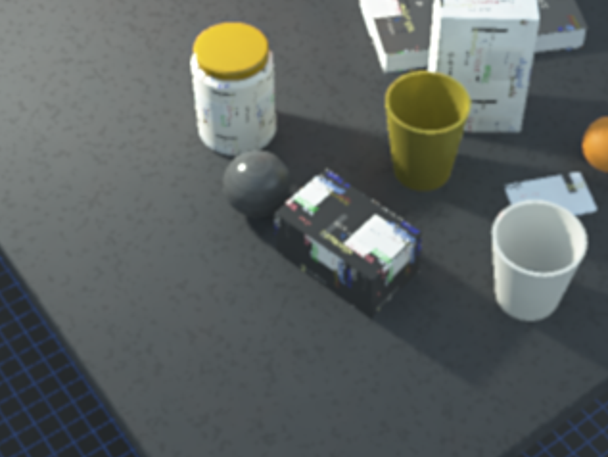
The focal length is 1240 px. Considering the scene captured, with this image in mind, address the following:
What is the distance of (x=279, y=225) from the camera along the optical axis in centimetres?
121.2

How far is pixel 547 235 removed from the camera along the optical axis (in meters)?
1.191

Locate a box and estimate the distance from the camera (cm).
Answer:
[486, 45], 124.5 cm

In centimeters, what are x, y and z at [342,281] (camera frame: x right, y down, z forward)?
(3.6, 5.0, 119.3)

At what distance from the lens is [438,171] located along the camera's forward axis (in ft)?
4.168

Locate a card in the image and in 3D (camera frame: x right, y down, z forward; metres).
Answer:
[555, 191], at (0.264, -0.038, 1.294)

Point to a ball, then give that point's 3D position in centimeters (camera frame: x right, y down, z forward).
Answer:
[257, 183], at (-4.4, -4.4, 123.0)

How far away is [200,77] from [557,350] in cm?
44.1

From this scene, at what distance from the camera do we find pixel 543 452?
215.5 centimetres

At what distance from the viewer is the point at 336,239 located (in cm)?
118.1

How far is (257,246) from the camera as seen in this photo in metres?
1.257

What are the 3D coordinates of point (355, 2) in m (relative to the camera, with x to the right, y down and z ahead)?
(0.060, -0.268, 1.478)

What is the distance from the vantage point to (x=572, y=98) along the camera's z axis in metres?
1.378

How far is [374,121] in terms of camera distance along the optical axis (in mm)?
1359

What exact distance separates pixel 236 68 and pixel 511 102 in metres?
0.296

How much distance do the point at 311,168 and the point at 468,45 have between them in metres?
0.212
